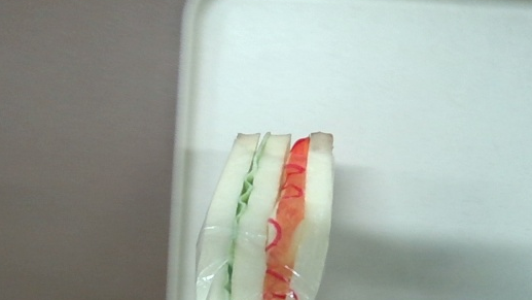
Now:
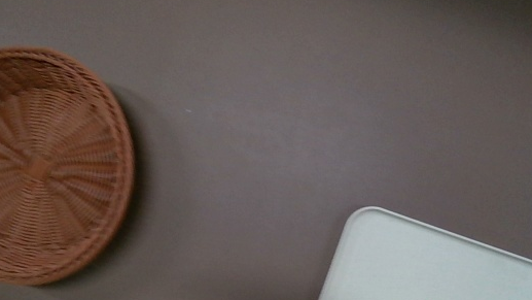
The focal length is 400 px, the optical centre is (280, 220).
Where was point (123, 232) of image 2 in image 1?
out of view
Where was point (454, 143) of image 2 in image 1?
out of view
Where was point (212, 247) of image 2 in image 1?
out of view
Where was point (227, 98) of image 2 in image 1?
out of view
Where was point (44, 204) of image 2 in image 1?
out of view
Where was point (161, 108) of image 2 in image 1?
out of view
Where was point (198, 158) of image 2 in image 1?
out of view
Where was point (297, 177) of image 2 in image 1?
out of view
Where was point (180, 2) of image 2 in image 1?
out of view
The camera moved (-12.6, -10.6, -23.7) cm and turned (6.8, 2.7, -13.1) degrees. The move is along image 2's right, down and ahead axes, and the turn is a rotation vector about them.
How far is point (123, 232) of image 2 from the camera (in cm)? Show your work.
Same point in image 1: out of view, so can't triangulate
Depth ≈ 53.1 cm
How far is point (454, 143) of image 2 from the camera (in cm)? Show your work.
Same point in image 1: out of view, so can't triangulate
Depth ≈ 49.0 cm
